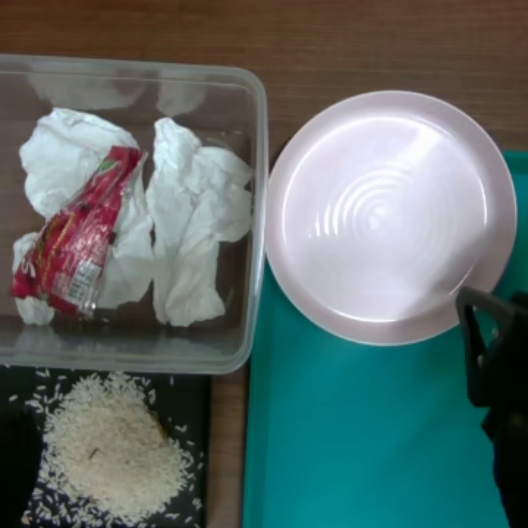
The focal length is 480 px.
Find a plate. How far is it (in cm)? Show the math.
Position in the image: (390, 226)
Endpoints: (390, 91), (390, 343)
Size in the image = 343 - 91 = 252 px
Actual size ≈ 18.8 cm
Depth = focal length * actual size / size in the image = 480 * 18.8 / 252 = 35.8 cm
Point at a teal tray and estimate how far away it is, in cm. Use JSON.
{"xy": [371, 452], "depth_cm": 38.0}
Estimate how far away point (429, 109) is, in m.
0.351
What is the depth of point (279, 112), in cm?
38.3
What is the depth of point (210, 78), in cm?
28.6
